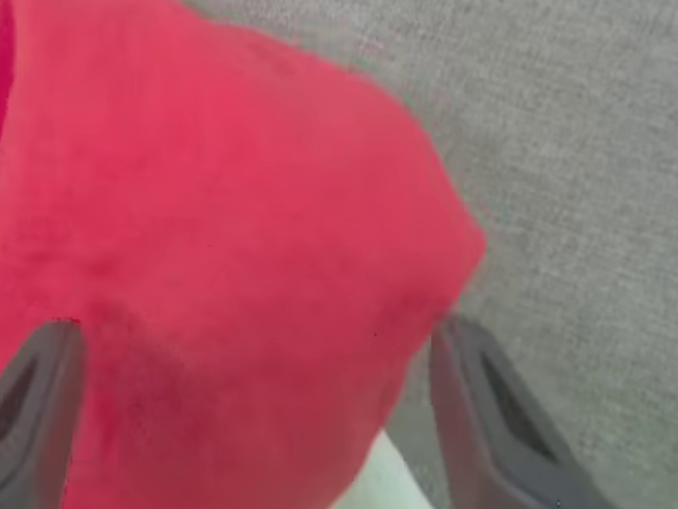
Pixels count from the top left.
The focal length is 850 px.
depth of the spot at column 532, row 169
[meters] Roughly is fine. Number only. 0.19
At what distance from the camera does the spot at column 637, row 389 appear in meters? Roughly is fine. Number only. 0.18
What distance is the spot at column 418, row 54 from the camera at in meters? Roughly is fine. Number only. 0.21
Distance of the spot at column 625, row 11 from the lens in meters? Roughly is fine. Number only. 0.21
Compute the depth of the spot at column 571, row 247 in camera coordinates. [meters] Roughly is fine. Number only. 0.19
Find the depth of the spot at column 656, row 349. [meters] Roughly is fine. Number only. 0.18
